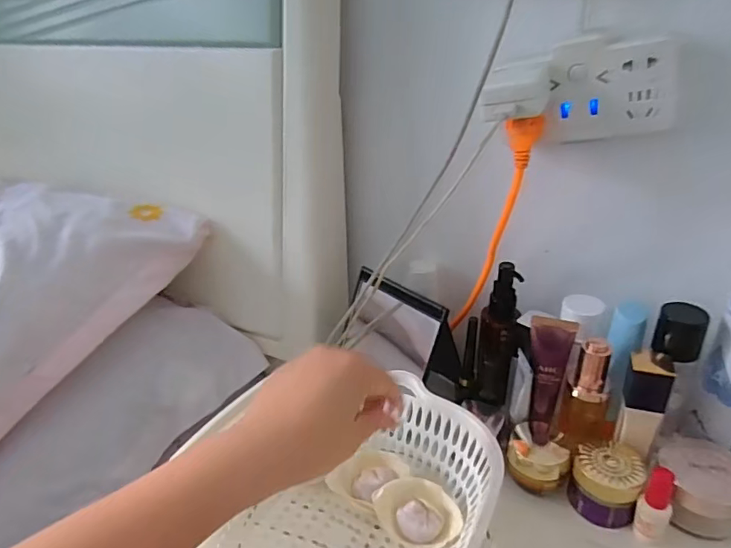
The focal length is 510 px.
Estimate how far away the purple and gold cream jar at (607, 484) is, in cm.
43.1
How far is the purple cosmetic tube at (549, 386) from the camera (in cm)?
45.9
